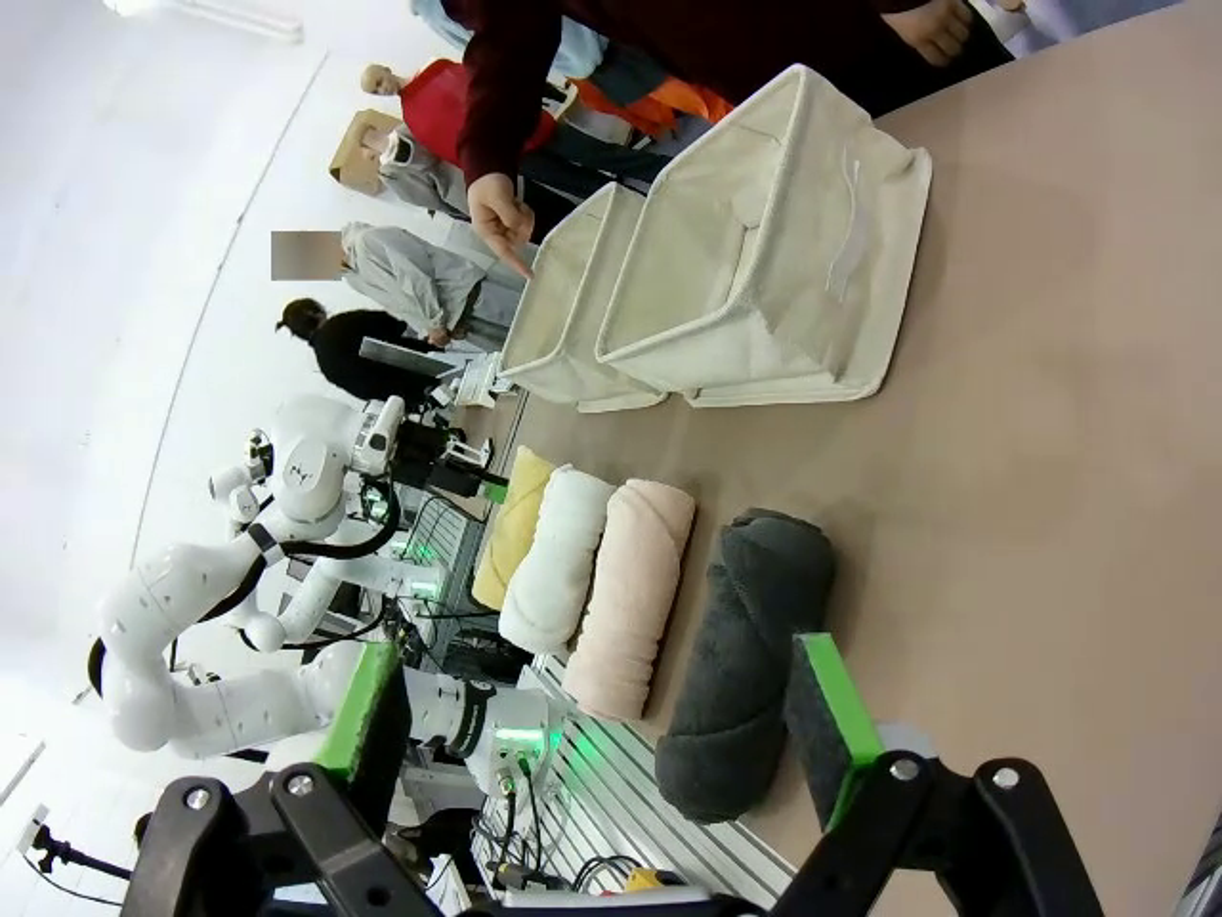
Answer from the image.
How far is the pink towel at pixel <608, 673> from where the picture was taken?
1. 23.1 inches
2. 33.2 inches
1. 23.1 inches
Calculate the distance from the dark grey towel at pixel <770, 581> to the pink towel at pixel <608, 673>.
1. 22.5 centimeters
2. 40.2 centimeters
1. 22.5 centimeters
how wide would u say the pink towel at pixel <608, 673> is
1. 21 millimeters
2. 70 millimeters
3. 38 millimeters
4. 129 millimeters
2. 70 millimeters
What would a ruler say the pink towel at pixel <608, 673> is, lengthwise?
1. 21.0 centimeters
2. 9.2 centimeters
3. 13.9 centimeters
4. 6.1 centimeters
1. 21.0 centimeters
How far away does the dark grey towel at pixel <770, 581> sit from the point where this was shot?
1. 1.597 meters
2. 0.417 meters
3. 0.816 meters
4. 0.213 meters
2. 0.417 meters
